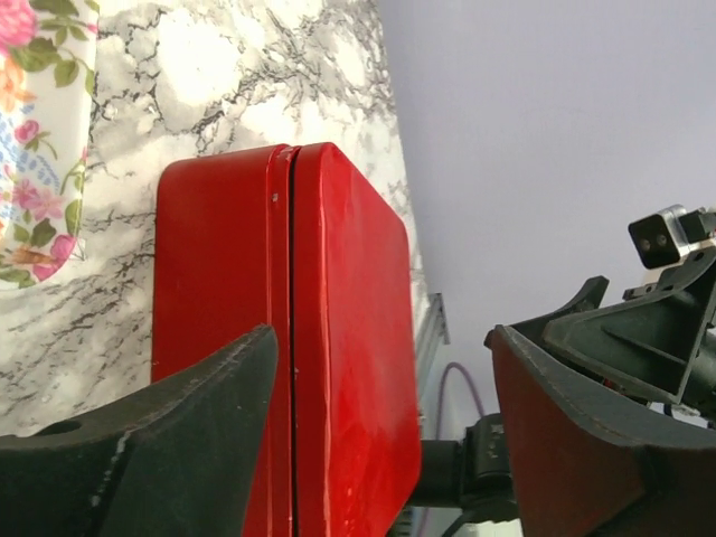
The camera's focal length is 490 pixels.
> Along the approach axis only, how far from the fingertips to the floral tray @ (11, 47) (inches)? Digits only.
2.5
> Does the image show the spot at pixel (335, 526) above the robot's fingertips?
No.
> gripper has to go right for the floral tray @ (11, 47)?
No.
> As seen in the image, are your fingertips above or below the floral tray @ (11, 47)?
Below.
